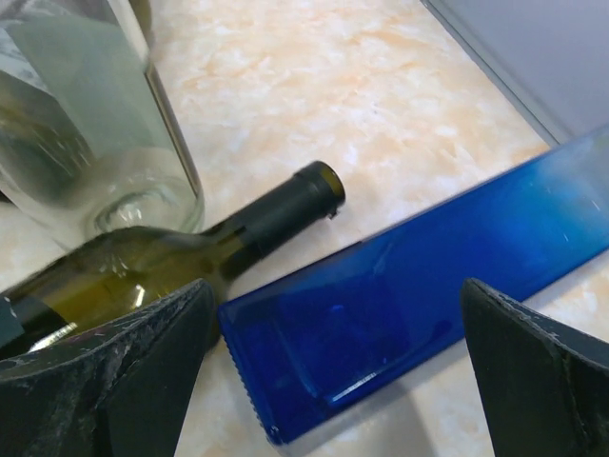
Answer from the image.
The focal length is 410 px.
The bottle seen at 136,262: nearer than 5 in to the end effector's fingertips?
yes
